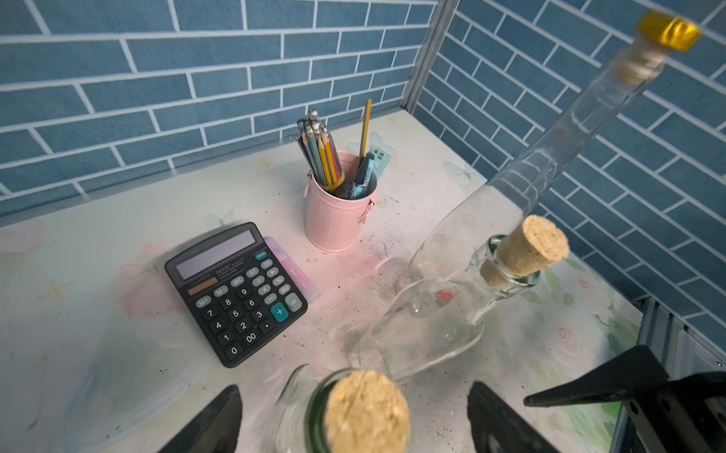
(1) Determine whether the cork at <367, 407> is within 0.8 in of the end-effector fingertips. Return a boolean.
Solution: False
